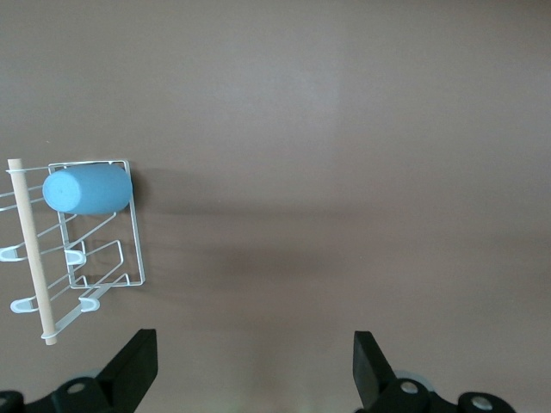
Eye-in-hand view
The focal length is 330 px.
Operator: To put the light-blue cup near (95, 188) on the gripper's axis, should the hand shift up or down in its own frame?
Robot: Up
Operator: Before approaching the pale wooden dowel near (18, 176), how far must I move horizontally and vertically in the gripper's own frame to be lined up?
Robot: 29.9 cm left and 8.2 cm up
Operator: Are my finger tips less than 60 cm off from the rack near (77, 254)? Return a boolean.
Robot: True
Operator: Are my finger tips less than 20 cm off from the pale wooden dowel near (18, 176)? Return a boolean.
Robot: False
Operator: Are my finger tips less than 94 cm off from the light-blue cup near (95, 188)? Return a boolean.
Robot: True
